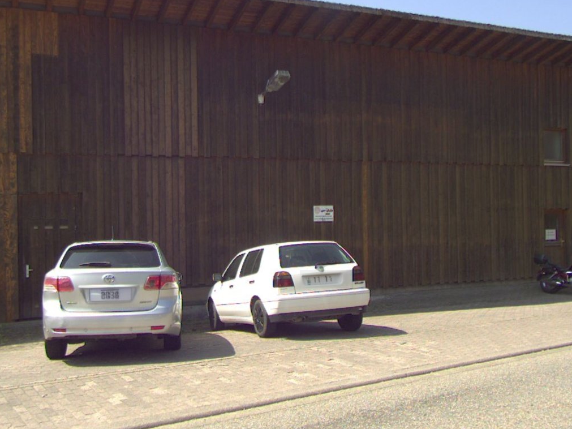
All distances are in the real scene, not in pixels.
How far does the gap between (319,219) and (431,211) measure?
365cm

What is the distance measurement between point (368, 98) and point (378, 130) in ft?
2.81

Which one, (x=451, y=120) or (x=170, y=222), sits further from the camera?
(x=451, y=120)

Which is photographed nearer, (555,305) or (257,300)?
(257,300)

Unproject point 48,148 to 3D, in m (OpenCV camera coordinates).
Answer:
(-5.12, -1.37, 11.43)

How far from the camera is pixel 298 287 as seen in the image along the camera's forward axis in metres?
8.07

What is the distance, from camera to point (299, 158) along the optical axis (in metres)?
14.4

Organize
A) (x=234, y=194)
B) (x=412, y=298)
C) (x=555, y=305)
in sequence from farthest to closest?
(x=412, y=298)
(x=234, y=194)
(x=555, y=305)

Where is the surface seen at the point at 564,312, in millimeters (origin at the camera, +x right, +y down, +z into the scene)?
(4912, 1685, 10875)

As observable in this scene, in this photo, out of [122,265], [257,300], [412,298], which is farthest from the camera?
[412,298]

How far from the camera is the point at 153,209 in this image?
12514 millimetres

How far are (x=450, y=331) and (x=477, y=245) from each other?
9.26 meters

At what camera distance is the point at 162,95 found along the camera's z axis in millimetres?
12636

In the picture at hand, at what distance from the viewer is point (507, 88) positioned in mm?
17881

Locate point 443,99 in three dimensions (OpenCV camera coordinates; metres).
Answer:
(4.36, -3.14, 16.66)

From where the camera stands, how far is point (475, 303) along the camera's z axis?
13.2 metres

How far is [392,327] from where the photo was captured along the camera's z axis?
8.76m

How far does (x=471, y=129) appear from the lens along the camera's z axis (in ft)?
56.5

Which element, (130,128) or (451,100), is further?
(451,100)

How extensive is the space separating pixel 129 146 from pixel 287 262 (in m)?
5.84

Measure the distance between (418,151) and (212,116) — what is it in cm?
612

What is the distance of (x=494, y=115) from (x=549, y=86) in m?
2.52

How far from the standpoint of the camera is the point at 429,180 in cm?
1645
